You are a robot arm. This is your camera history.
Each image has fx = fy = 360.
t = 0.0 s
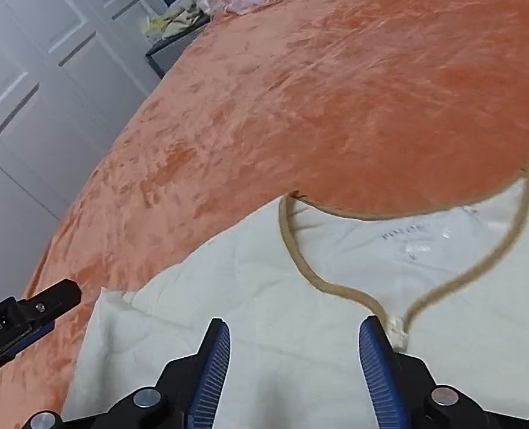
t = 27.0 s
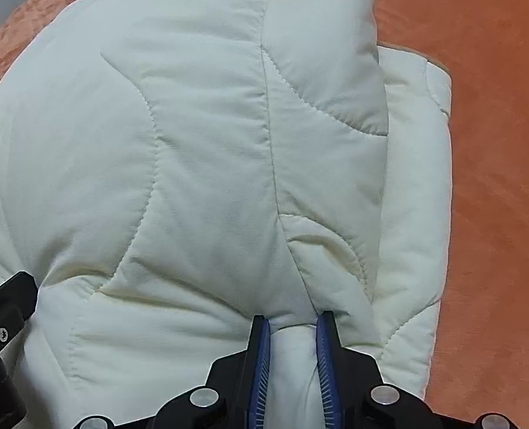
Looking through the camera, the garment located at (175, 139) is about 11.2 cm away.
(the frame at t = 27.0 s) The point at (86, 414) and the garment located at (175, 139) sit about 9.7 cm from each other.
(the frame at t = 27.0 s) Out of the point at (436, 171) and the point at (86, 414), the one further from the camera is the point at (436, 171).
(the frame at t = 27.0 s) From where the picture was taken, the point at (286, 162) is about 11.1 cm away.
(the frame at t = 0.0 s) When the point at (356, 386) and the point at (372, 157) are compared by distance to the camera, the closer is the point at (356, 386).
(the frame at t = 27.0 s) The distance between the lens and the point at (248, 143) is 11.1 cm.
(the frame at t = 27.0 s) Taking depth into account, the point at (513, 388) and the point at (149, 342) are 16.2 cm apart.
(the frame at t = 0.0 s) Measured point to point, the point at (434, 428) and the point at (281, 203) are 20.7 cm apart.
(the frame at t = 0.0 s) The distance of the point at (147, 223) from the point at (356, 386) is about 31.5 cm.
